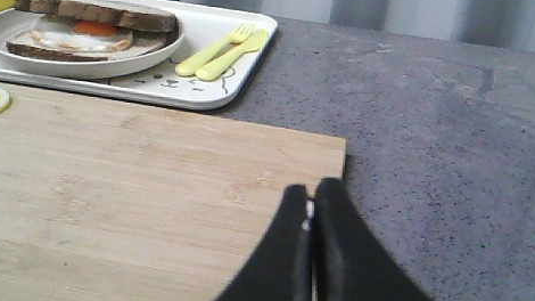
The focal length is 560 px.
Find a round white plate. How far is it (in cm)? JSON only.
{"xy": [7, 23], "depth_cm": 59.7}
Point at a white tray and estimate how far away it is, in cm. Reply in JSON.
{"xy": [154, 86], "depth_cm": 53.9}
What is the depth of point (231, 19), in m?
0.732
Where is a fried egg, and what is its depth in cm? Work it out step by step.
Pixel: (52, 32)
Opposite edges: (31, 29), (131, 43)
Size in pixels = √((131 − 31)² + (43 − 29)²) = 101 px
Real size ≈ 9.9 cm
Depth = focal length × real size ÷ size in pixels = 560 × 9.9 ÷ 101 = 54.9 cm
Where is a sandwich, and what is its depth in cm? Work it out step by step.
Pixel: (77, 29)
Opposite edges: (32, 25), (176, 36)
Size in pixels = √((176 − 32)² + (36 − 25)²) = 144 px
Real size ≈ 14.2 cm
Depth = focal length × real size ÷ size in pixels = 560 × 14.2 ÷ 144 = 55.2 cm
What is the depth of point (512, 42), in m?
0.799
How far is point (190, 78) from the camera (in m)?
0.562
